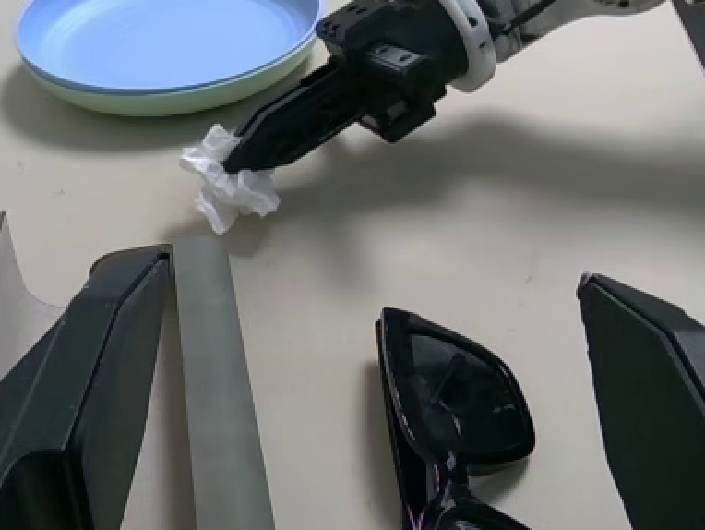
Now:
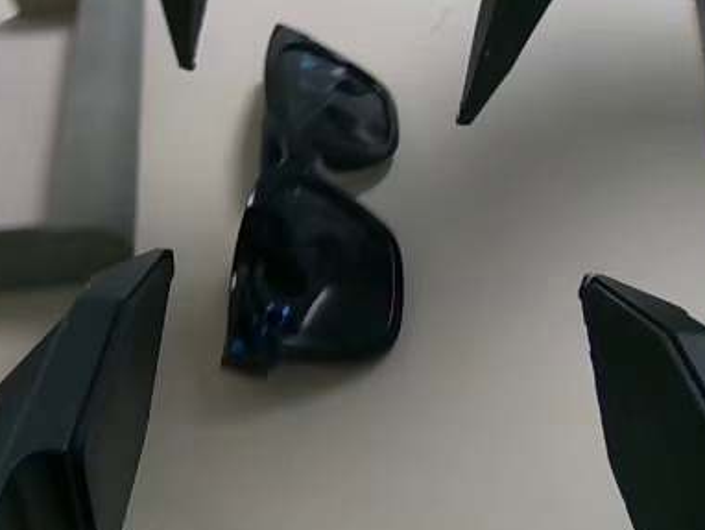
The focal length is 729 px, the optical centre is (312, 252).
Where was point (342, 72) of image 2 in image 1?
[452, 348]
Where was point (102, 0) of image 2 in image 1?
[198, 295]
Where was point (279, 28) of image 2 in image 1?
[387, 310]
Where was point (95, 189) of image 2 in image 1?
out of view
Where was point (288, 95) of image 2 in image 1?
[413, 393]
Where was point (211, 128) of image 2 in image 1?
[325, 423]
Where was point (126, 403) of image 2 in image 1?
on the gripper
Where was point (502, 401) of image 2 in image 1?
out of view
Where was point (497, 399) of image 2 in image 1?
out of view
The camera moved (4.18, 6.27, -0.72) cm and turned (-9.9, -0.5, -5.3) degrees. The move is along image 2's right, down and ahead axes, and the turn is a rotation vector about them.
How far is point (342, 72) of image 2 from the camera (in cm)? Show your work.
In image 1: (452, 348)
Lens distortion: small
With the camera's turn undone = (452, 348) rotated by (9.9, 0.5, 5.3) degrees = (454, 234)
Disparity in y = 234 - 72 = 162 px
Pixels from centre = 234 - 252 = -18 px
Depth = (focal length * move down - pixels from centre * move ahead) / disparity = (729 * 6.27 - (-18) * (-0.72)) / 162 = (4570.83 - 12.96) / 162 = 4557.87 / 162 = 28.1 cm
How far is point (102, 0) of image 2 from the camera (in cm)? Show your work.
In image 1: (198, 295)
Lens distortion: small
With the camera's turn undone = (198, 295) rotated by (9.9, 0.5, 5.3) degrees = (206, 158)
Disparity in y = 158 - 0 = 158 px
Pixels from centre = 158 - 252 = -94 px
Depth = (focal length * move down - pixels from centre * move ahead) / disparity = (729 * 6.27 - (-94) * (-0.72)) / 158 = (4570.83 - 67.68) / 158 = 4503.15 / 158 = 28.5 cm
